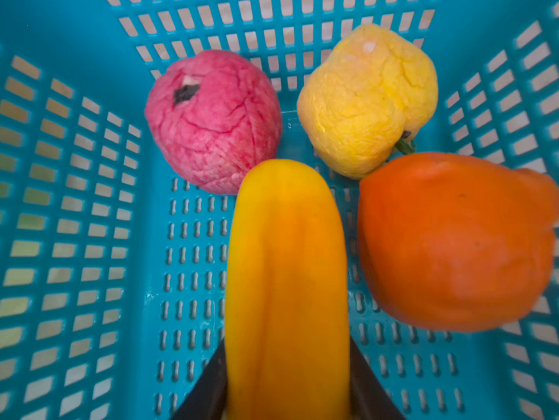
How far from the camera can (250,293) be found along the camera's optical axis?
0.235 ft

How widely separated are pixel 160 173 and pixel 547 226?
19.7 centimetres

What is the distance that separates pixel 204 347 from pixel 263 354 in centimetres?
9.1

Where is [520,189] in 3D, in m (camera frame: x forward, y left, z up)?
(0.076, -0.080, 0.007)

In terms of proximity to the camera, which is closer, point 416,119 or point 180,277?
point 416,119

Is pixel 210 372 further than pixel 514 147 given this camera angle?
No

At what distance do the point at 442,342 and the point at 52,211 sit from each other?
0.207 m

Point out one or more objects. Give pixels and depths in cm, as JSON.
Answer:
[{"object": "orange fruit", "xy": [455, 240], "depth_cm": 7.8}, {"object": "long yellow-orange fruit", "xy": [285, 272], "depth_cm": 7.6}, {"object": "pink fruit", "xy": [213, 120], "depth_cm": 10.9}, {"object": "turquoise perforated basket", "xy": [55, 218], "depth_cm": 11.5}, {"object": "pale yellow fruit", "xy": [364, 98], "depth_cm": 10.2}]

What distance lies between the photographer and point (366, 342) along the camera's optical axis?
133mm

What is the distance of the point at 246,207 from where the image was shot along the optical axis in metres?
0.083

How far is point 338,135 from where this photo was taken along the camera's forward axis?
11.0 centimetres

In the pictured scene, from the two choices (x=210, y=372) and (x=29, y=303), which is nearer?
(x=210, y=372)

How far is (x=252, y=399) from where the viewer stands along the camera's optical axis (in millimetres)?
62

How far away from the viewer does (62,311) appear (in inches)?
4.50

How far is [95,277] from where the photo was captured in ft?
0.425

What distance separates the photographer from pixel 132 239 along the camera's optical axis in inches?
5.93

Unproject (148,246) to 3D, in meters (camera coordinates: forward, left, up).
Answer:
(0.155, 0.085, -0.022)

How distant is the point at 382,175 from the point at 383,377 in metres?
0.103
